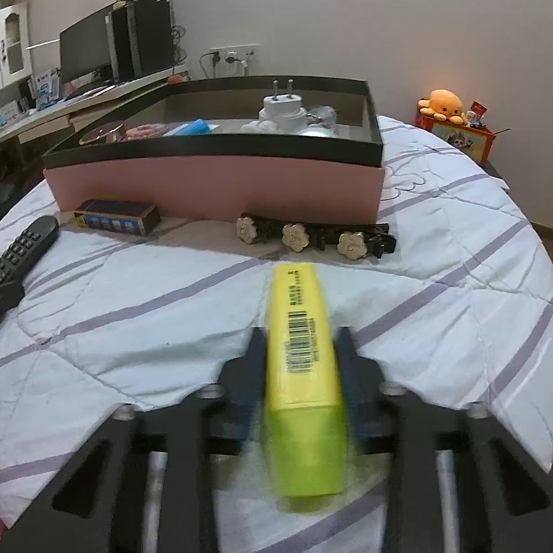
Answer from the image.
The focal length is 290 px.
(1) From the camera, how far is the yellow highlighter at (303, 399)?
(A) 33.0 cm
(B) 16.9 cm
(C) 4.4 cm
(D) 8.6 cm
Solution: (D) 8.6 cm
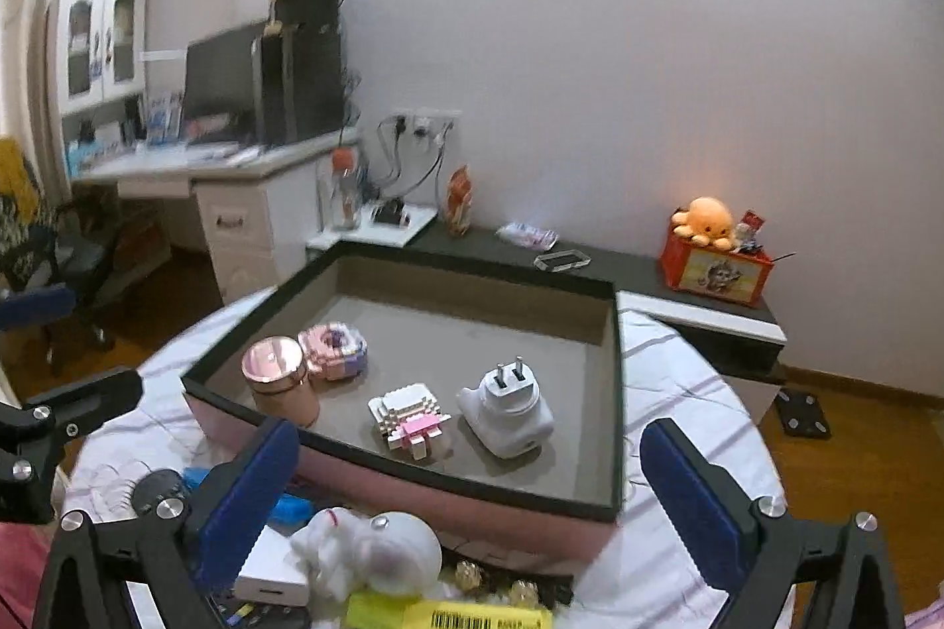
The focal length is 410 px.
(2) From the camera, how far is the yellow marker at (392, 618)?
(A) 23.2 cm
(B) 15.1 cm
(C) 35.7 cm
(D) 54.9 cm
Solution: (B) 15.1 cm
